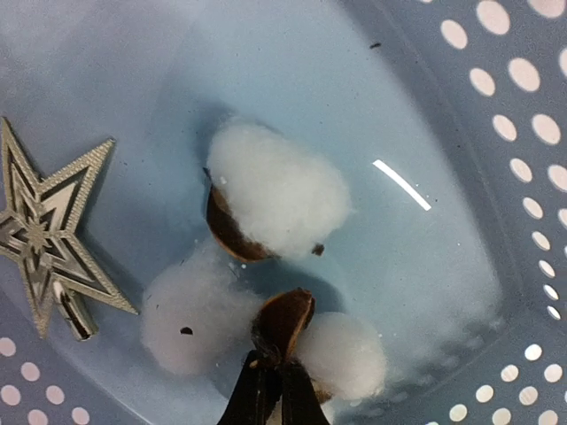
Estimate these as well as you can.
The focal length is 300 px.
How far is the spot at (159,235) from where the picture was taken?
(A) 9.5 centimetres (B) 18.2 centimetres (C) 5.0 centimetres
(A)
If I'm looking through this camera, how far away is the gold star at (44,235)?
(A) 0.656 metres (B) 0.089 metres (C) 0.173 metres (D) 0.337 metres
(B)
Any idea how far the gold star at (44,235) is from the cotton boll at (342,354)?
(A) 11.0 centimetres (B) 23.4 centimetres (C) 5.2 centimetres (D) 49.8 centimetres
(A)
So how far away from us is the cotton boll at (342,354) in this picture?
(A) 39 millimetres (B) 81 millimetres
(B)
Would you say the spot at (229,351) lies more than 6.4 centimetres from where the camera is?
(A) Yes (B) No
(A)
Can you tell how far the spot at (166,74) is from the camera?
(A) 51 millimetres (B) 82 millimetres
(B)
